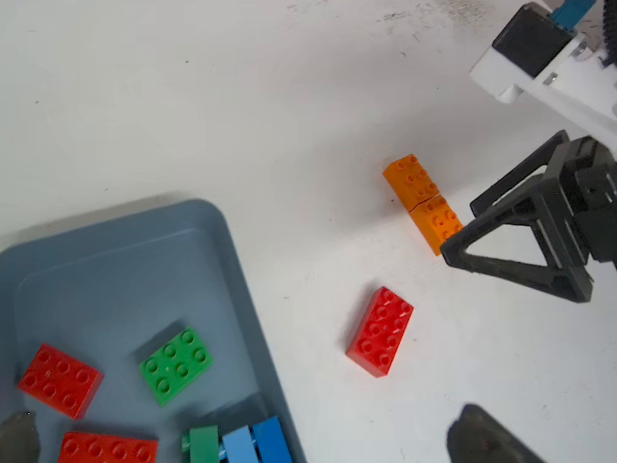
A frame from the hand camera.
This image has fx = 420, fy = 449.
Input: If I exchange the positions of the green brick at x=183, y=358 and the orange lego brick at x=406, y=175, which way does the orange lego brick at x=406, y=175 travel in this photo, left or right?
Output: left
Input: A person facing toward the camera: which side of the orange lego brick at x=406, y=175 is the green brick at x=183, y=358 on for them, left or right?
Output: right
